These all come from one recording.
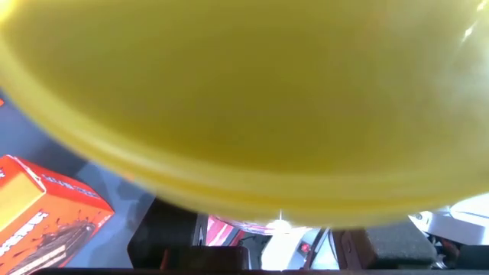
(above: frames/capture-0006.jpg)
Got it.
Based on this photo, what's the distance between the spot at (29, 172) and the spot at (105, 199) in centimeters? 9 cm
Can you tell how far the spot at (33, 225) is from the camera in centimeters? 16 cm
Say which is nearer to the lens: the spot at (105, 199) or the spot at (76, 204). the spot at (76, 204)
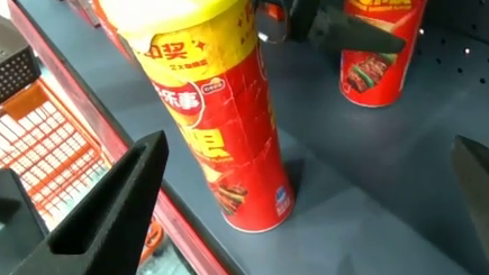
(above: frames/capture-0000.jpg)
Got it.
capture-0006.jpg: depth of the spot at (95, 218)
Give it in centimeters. 21 cm
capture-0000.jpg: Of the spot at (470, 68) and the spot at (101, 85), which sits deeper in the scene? the spot at (101, 85)
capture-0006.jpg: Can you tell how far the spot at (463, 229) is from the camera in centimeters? 35 cm
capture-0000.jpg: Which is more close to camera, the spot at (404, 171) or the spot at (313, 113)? the spot at (404, 171)
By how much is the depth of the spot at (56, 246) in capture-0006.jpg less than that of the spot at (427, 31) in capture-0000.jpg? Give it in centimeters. 17 cm
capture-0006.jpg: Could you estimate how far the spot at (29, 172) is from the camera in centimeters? 15 cm
